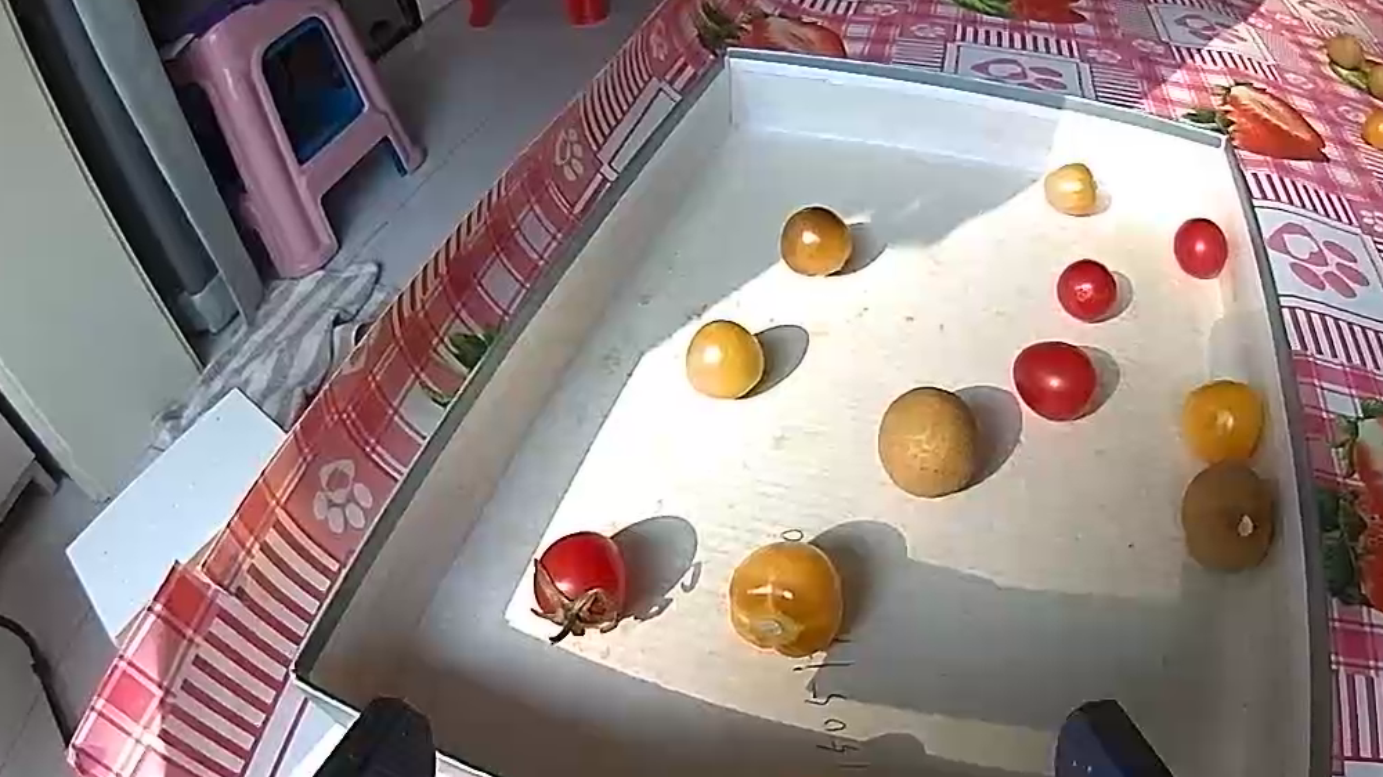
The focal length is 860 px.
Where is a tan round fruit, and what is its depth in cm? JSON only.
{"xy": [930, 441], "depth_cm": 19.9}
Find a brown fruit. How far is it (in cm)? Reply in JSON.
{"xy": [1230, 509], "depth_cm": 18.4}
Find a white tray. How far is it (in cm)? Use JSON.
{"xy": [1022, 597], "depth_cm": 19.5}
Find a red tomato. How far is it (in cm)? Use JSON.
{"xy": [1053, 372], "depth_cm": 21.7}
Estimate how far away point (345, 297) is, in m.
1.21
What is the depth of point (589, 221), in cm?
25.0
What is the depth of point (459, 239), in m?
0.23
